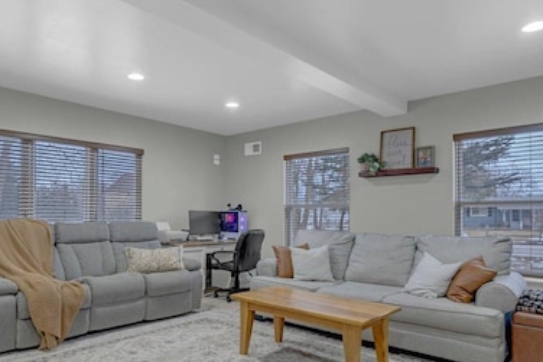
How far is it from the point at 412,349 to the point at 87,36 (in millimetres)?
3641

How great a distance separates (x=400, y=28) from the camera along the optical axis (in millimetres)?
3246

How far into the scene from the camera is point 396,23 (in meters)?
3.18

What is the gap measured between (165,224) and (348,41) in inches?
142

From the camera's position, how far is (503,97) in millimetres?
4487

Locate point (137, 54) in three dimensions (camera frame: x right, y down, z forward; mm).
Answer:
(-1194, -1104, 3636)

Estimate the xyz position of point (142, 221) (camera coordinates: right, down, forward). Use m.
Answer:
(-1.79, 0.57, 5.40)

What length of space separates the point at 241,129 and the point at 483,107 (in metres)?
3.42

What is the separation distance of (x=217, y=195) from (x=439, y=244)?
151 inches

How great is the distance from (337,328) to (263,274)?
189cm

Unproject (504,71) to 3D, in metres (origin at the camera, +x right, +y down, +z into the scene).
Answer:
(2.23, -1.03, 4.17)

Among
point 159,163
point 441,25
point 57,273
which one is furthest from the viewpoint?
point 159,163

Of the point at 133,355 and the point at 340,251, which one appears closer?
the point at 133,355

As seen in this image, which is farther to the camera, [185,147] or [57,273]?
[185,147]

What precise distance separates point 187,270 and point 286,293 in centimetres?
159

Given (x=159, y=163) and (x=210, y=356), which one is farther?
(x=159, y=163)

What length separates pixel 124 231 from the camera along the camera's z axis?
187 inches

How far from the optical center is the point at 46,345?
3.16m

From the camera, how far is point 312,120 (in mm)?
6023

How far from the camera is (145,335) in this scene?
361cm

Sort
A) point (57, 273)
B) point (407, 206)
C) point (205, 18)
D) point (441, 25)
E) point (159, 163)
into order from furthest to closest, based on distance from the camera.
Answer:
point (159, 163) > point (407, 206) > point (57, 273) > point (441, 25) > point (205, 18)

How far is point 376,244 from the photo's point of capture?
4.28 meters

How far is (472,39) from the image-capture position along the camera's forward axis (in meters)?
3.45
